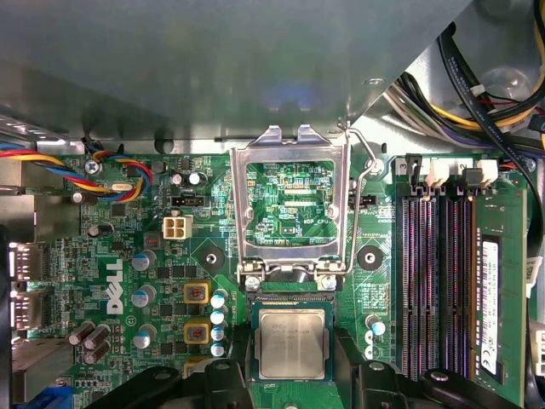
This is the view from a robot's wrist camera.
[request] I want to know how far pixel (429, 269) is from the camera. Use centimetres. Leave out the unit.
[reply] 15.5
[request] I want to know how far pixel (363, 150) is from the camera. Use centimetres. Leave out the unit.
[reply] 16.4
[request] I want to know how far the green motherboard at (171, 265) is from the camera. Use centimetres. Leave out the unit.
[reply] 16.0
